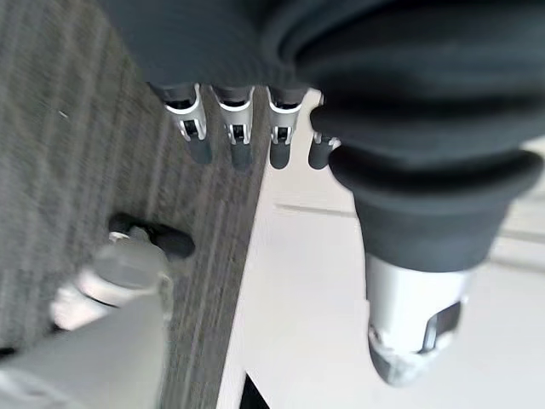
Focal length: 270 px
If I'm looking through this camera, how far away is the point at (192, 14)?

Looks like 5.3 centimetres.

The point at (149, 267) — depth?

I'd estimate 28.0 centimetres.

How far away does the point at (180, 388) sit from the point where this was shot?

Estimated at 66.3 centimetres.

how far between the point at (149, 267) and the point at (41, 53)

Straight line: 51.7 centimetres.

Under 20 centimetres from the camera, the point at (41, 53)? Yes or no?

No.

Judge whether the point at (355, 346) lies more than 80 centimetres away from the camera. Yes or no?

No.

